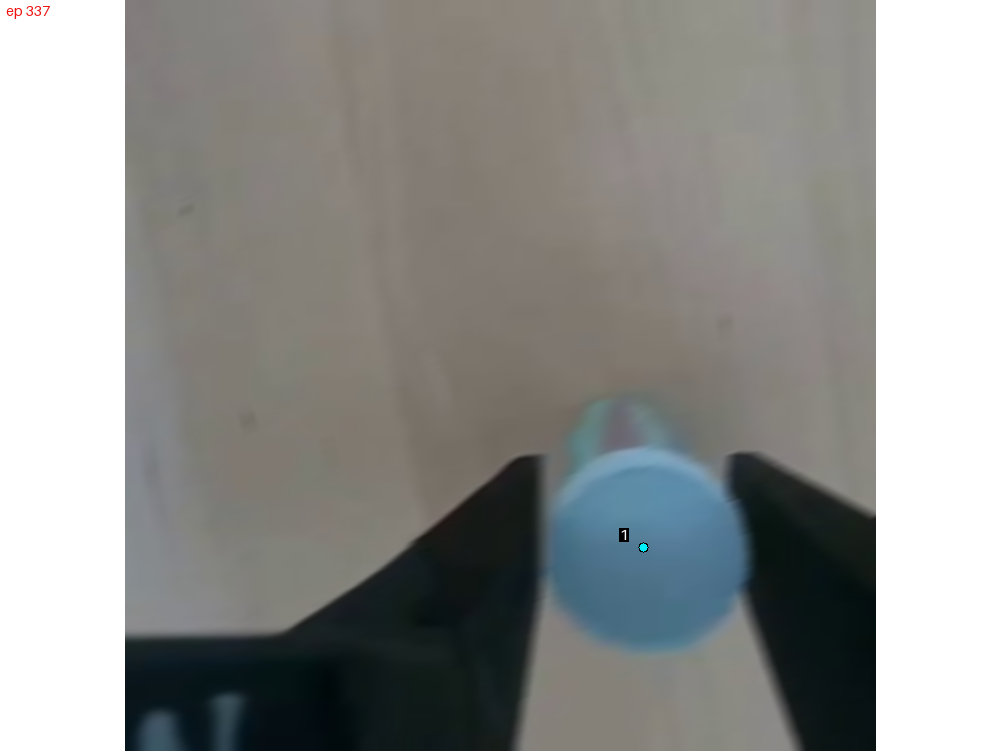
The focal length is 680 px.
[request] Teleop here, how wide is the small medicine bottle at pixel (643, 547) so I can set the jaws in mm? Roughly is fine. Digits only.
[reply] 26
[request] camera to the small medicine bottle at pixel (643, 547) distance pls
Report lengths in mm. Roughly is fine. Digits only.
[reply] 83
